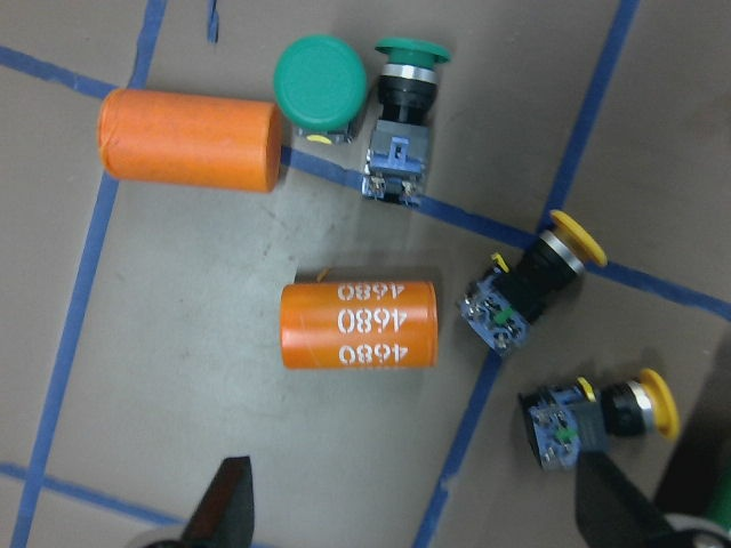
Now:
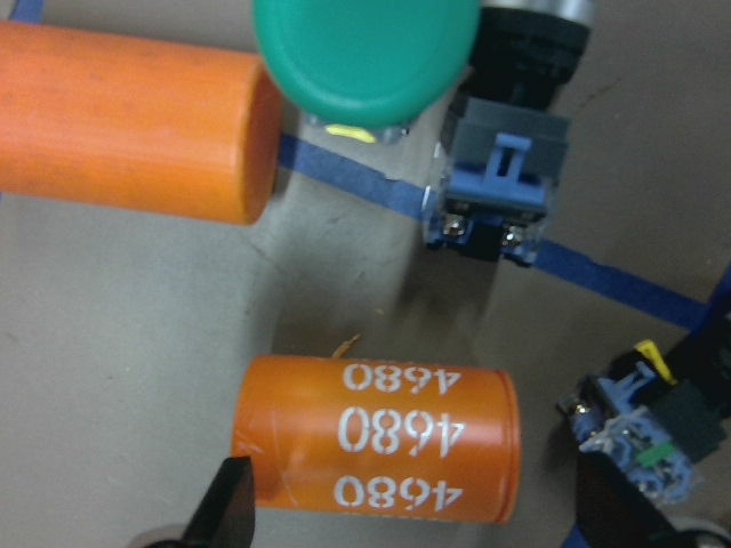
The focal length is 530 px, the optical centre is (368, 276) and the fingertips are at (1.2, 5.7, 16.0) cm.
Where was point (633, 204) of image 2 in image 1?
[483, 177]
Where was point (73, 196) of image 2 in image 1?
[175, 180]
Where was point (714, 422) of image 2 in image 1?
[537, 296]
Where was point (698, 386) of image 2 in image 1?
[526, 276]
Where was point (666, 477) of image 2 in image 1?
[513, 330]
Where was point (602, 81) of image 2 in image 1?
[457, 109]
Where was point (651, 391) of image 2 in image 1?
[500, 280]
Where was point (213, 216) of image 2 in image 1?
[249, 187]
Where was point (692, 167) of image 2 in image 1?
[512, 154]
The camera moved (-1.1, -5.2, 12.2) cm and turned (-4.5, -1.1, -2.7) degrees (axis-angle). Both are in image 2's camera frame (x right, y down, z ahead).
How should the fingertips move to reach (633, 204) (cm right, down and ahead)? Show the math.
Match in image 1: (483, 177)
Lens distortion: small
With the camera's turn undone = (483, 177) rotated by (4.5, 1.1, 2.7) degrees = (501, 139)
Shift in x = 501 - 633 = -132 px
Pixels from centre = 501 - 368 = 133 px
Depth = (focal length * move right - pixels from centre * move ahead) / shift = (530 * (-1.1) - 133 * 12.2) / (-132) = (-583 - 1622.6) / (-132) = -2205.6 / (-132) = 16.7 cm
Right of the camera = (x - centre x) * depth / focal length = (633 - 368) * 16.7 / 530 = 8.3 cm
Down from the camera = (y - centre y) * depth / focal length = (204 - 276) * 16.7 / 530 = -2.3 cm
From the fingertips = (right, down, depth) - fingertips = (8.3, -2.3, 16.7) - (1.2, 5.7, 16.0) = (7.1, -8.0, 0.7) cm
Between the fingers? no
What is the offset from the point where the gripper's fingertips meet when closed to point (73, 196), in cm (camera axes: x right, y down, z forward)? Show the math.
Match in image 1: (175, 180)
Lens distortion: small
With the camera's turn undone = (175, 180) rotated by (4.5, 1.1, 2.7) degrees = (189, 128)
Shift in x = 189 - 73 = 116 px
Pixels from centre = 189 - 368 = -179 px
Depth = (focal length * move right - pixels from centre * move ahead) / shift = (530 * (-1.1) - (-179) * 12.2) / 116 = (-583 - (-2183.8)) / 116 = 1600.8 / 116 = 13.8 cm
Right of the camera = (x - centre x) * depth / focal length = (73 - 368) * 13.8 / 530 = -7.7 cm
Down from the camera = (y - centre y) * depth / focal length = (196 - 276) * 13.8 / 530 = -2.1 cm
From the fingertips = (right, down, depth) - fingertips = (-7.7, -2.1, 13.8) - (1.2, 5.7, 16.0) = (-8.9, -7.8, -2.2) cm
Between the fingers? no
